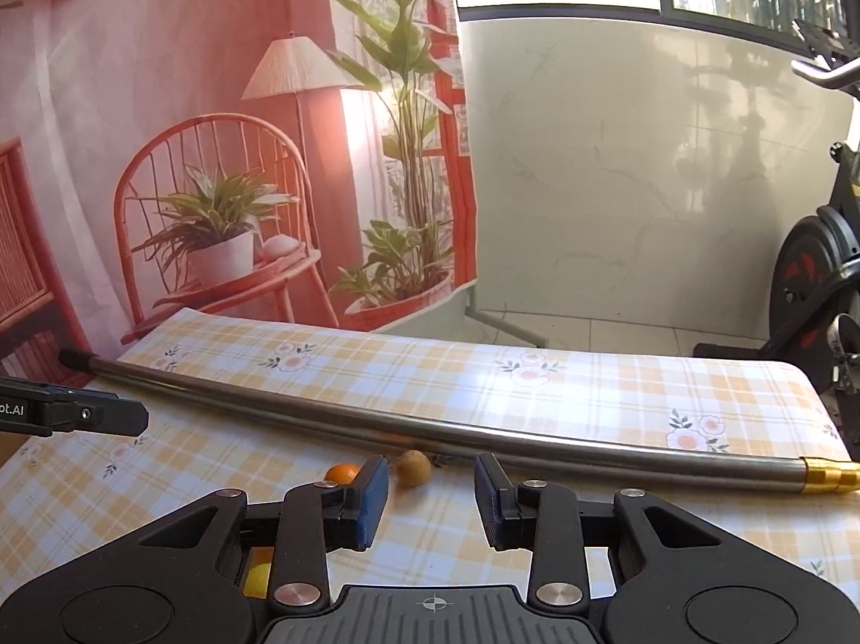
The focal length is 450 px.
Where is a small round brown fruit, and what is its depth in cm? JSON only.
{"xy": [414, 469], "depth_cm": 32.8}
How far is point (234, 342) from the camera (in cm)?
56.4
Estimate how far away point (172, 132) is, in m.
0.619
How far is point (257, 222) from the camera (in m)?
0.808
